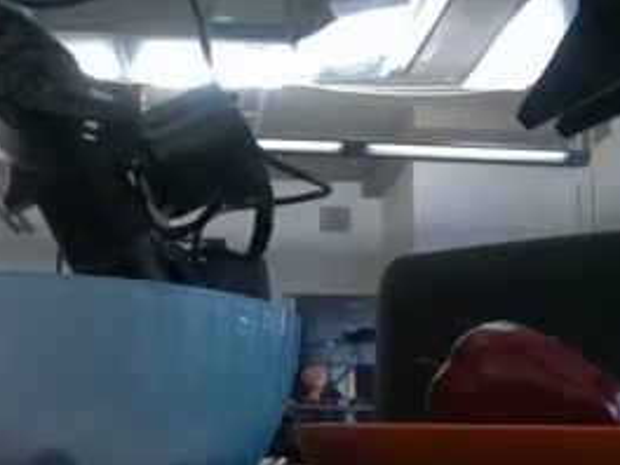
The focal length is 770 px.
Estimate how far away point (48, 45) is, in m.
0.432
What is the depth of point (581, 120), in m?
0.448
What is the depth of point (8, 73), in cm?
42.5
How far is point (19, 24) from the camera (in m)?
0.433
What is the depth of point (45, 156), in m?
0.449
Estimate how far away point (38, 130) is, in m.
0.431
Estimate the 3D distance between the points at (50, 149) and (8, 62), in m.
0.051
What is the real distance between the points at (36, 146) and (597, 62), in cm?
29.0
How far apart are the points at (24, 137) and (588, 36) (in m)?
0.289
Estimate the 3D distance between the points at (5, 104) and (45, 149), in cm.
3.2
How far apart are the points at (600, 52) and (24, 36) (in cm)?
29.7
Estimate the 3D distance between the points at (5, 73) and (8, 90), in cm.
0.9
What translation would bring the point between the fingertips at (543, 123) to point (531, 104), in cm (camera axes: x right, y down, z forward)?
-2.3, 0.2, -3.9
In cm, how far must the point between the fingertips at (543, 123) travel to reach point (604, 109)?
4.7
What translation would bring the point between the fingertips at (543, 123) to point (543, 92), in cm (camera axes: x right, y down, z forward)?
-2.0, -0.2, -4.5
